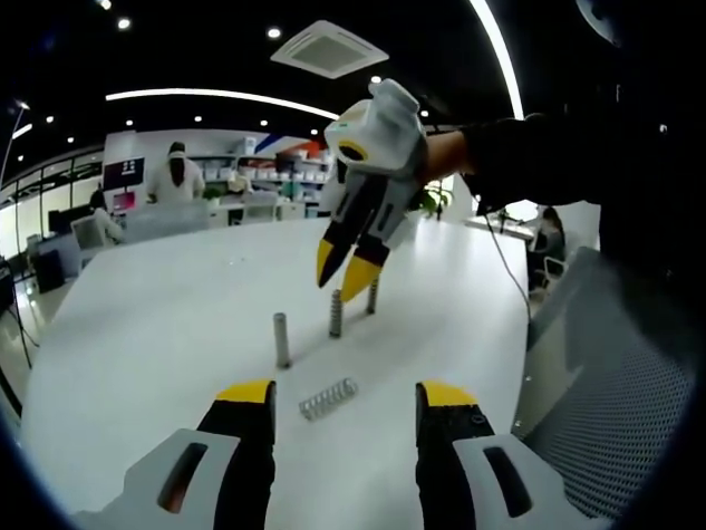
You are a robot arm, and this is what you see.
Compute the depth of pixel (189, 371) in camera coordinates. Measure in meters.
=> 0.180 m
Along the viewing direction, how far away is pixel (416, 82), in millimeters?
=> 2717 mm
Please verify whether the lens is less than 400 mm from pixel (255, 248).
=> No
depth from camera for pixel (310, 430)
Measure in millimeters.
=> 146 mm
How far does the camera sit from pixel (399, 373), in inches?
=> 8.6 in
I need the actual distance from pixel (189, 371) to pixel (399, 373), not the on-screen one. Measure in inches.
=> 8.6 in
